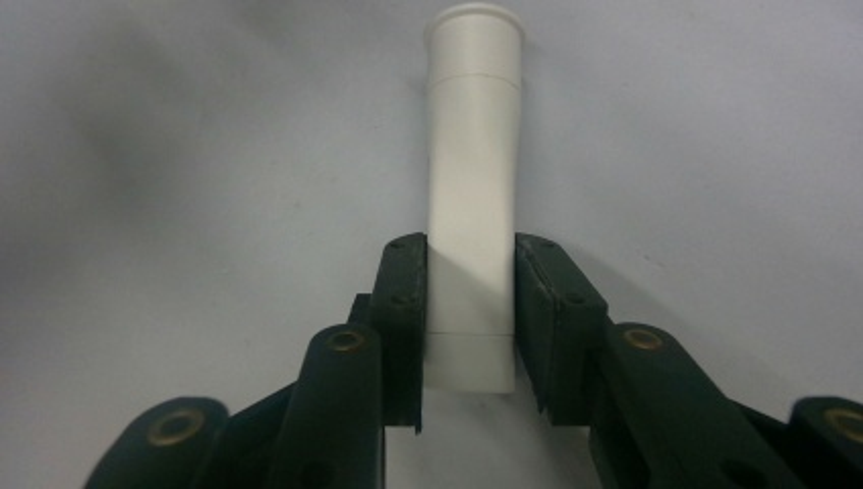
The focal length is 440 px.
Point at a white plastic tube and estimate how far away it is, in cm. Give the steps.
Pixel: (473, 192)
Endpoints: (429, 196), (513, 198)
Size in the image = sqrt((513 - 429)**2 + (198 - 196)**2) = 84 px
Physical size ~ 1.6 cm
Depth = focal length * physical size / size in the image = 440 * 1.6 / 84 = 8.4 cm
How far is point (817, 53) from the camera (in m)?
0.104
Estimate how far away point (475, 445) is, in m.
0.106
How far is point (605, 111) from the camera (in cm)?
11.4
